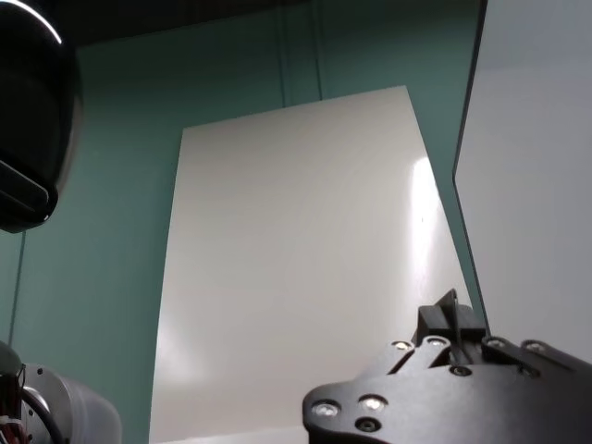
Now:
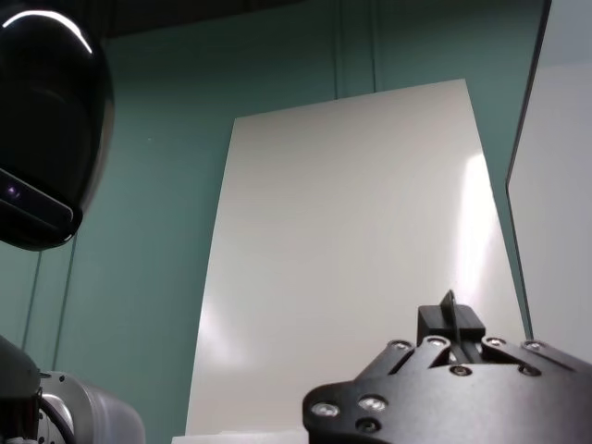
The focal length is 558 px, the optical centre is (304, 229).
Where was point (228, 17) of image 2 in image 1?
[173, 28]
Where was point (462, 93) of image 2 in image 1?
[405, 100]
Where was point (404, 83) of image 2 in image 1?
[349, 91]
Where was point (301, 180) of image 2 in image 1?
[253, 187]
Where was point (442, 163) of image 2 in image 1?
[389, 166]
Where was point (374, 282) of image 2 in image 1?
[329, 283]
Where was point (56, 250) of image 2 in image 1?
[0, 267]
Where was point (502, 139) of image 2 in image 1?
[444, 142]
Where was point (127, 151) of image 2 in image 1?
[72, 163]
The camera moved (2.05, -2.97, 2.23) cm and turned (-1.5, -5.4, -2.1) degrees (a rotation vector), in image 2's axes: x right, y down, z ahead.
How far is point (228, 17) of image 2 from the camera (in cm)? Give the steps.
In image 1: (173, 28)
Lens distortion: small
With the camera's turn undone = (173, 28) rotated by (1.5, 5.4, 2.1) degrees = (234, 11)
Disparity in x = 234 - 228 = 6 px, too small to triangulate
Depth by eye ≈ 224.3 cm
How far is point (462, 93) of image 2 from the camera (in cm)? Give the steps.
In image 1: (405, 100)
Lens distortion: small
With the camera's turn undone = (405, 100) rotated by (1.5, 5.4, 2.1) degrees = (466, 86)
Disparity in y = 86 - 93 = -7 px, too small to triangulate
Depth by eye ≈ 181.4 cm
